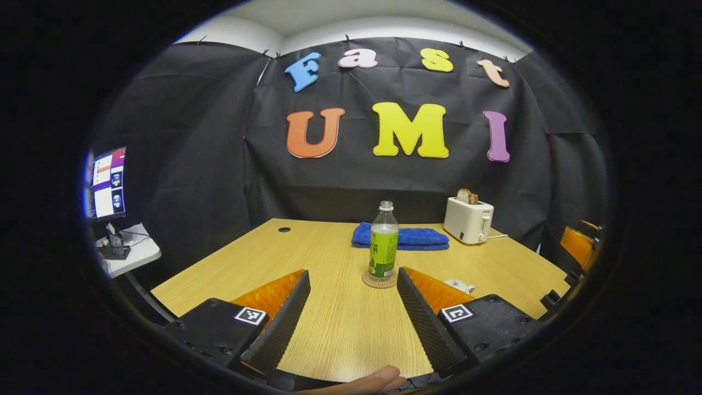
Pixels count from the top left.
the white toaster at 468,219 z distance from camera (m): 0.504
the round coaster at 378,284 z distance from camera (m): 0.340
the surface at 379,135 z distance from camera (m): 0.701
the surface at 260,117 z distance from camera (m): 0.742
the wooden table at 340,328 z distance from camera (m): 0.215
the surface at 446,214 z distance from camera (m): 0.659
